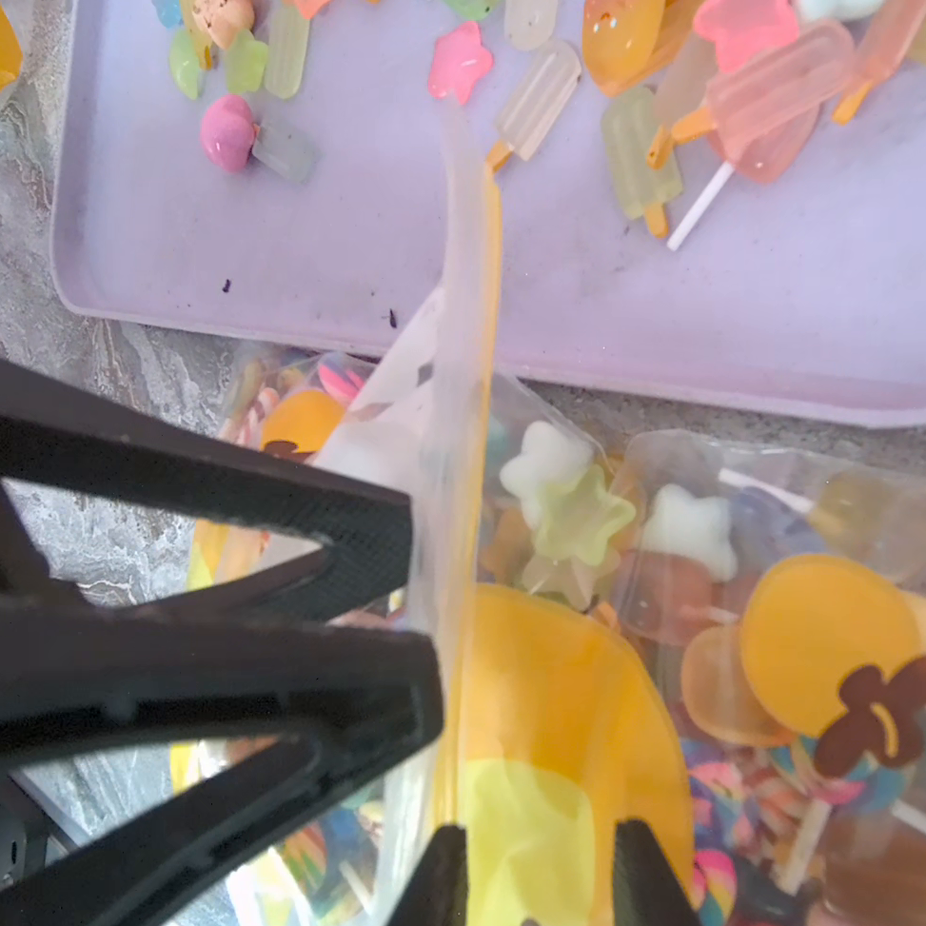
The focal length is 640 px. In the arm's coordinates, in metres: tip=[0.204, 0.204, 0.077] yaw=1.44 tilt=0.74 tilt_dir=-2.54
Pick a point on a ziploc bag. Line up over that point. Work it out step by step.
Ziploc bag: pixel (537, 707)
Going straight down, the gripper lands at: (598, 808)
Offset right in the picture ~ -0.012 m
Offset up in the picture ~ 0.016 m
Picture right, in the arm's axes = (cos(yaw), sin(yaw)) = (cos(1.44), sin(1.44)) = (0.130, 0.991)
Picture up, in the arm's axes = (-sin(yaw), cos(yaw)) = (-0.991, 0.130)
Move = offset right * picture right + offset up * picture up = -0.012 * (0.130, 0.991) + 0.016 * (-0.991, 0.130) = (-0.017, -0.010) m
Goal = tip + move = (0.204, 0.204) + (-0.017, -0.010) = (0.187, 0.194) m
Distance to move = sqrt((-0.017)**2 + (-0.010)**2) = 0.01972 m
Already lined up (within 0.02 m)? 0.01972 < 0.02, so yes
